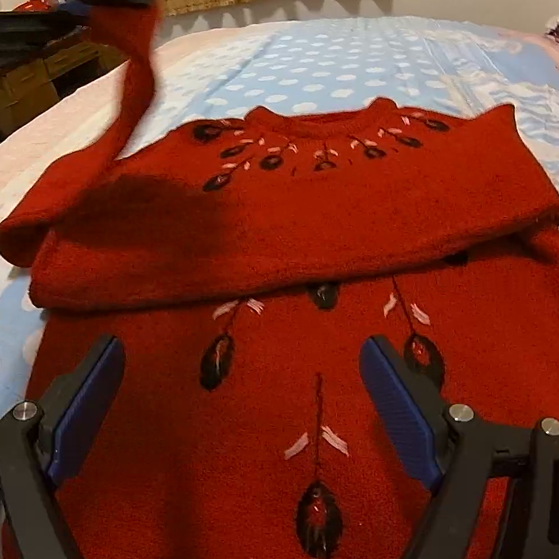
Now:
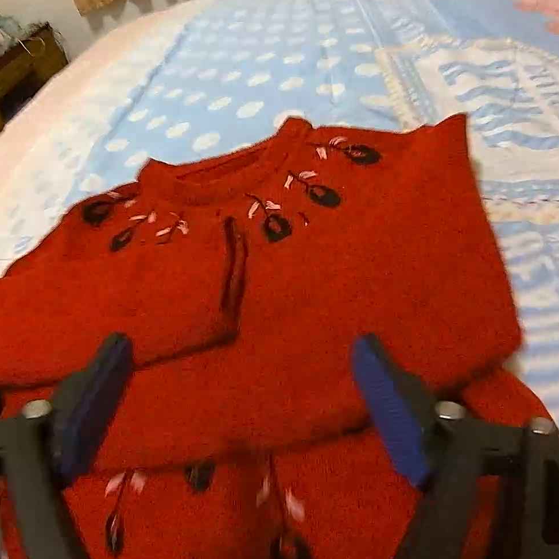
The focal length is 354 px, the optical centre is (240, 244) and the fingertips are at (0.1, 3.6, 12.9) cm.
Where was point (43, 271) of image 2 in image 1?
[145, 165]
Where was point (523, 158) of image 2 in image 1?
[551, 149]
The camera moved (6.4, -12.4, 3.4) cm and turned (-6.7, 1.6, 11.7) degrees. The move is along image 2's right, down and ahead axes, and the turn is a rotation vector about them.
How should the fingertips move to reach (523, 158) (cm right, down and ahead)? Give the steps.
In image 1: (551, 149)
Lens distortion: too large to triangulate
Estimated depth ≈ 21.0 cm
Right of the camera ≈ 22.8 cm
Down from the camera ≈ -7.0 cm
Offset = (right, down, depth) - fingertips = (22.8, -7.0, 21.0) - (0.1, 3.6, 12.9) = (22.7, -10.6, 8.1) cm
Between the fingers? no
